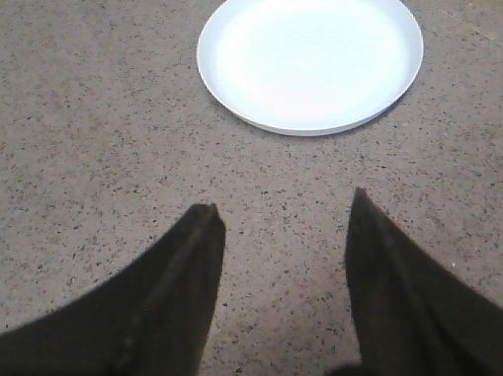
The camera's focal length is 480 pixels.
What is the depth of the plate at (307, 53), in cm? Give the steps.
Physical size ≈ 18.2 cm
Opposite edges: (197, 54), (422, 54)
Size in pixels = 422 - 197 = 225 px
Depth = focal length · physical size / size in pixels = 480 · 18.2 / 225 = 38.8 cm
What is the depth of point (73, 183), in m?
0.357
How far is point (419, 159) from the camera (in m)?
0.345
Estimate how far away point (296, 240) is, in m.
0.315
